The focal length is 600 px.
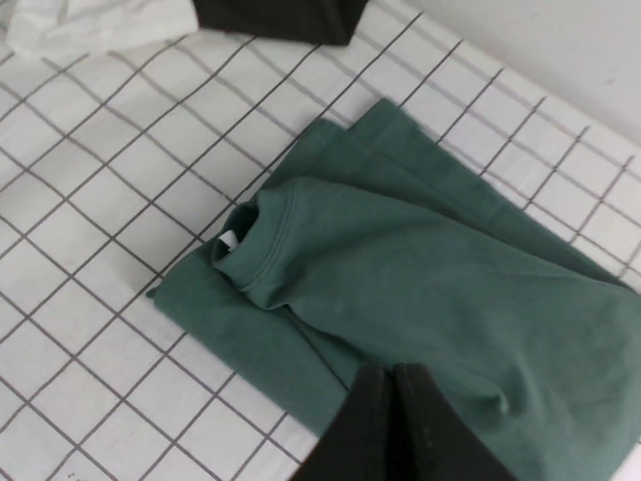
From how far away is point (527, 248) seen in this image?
0.458m

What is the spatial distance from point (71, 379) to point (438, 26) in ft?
1.379

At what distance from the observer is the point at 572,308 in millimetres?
409

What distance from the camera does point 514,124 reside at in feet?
1.681

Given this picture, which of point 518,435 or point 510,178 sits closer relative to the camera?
point 518,435

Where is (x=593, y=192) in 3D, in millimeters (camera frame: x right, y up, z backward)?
(226, 40, -488)

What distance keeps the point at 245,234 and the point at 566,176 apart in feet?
0.884

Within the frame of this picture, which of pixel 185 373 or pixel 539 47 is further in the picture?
pixel 539 47

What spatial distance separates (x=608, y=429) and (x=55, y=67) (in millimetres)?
521

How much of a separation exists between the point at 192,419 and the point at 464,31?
1.327ft

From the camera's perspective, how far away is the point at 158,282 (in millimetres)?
462

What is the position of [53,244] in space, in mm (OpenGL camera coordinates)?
(-200, -3, -476)

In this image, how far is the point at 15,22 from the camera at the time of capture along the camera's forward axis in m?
0.555

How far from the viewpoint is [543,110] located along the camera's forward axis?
0.518m

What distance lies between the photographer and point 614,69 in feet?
1.625

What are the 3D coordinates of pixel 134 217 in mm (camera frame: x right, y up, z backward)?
(-143, 18, -485)

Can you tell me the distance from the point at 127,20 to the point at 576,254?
1.385 feet

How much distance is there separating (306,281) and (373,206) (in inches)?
3.00

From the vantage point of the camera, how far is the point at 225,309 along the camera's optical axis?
406mm

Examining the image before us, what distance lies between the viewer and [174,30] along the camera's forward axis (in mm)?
531

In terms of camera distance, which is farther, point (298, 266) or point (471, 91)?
point (471, 91)
